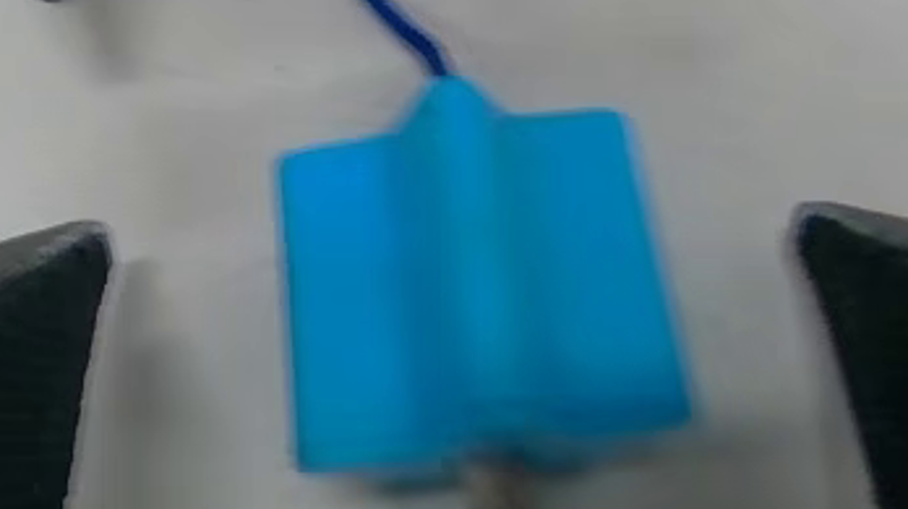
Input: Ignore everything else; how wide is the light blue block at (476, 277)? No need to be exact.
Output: Maybe 3cm.
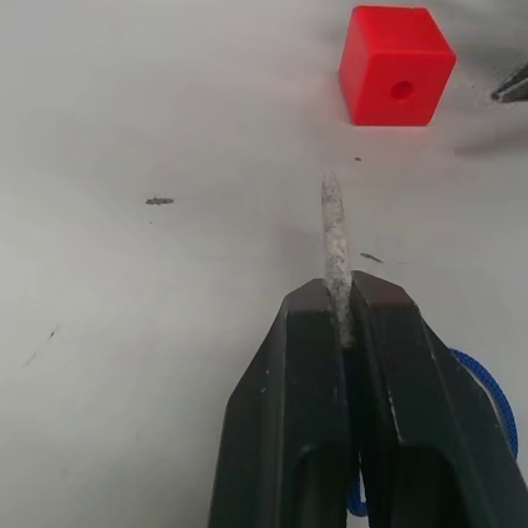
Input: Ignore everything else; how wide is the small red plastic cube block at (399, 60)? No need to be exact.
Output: Maybe 4cm.
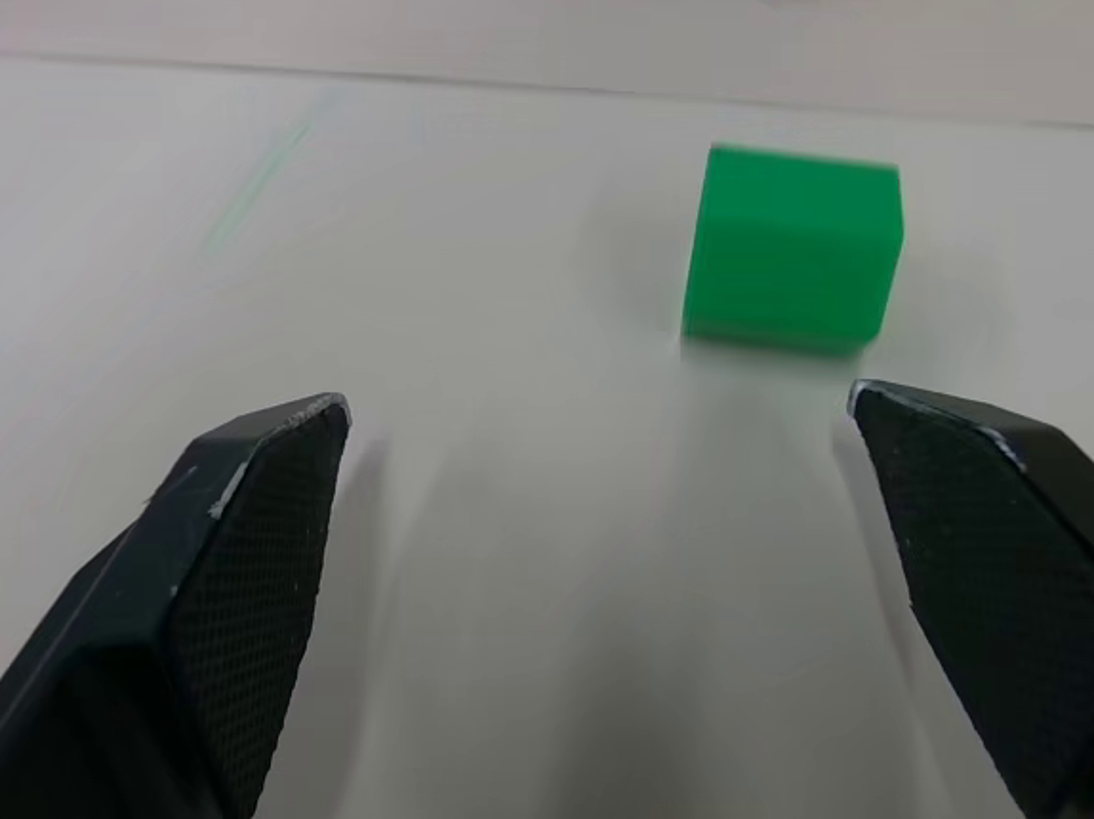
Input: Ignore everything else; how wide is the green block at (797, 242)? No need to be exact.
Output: Maybe 3cm.
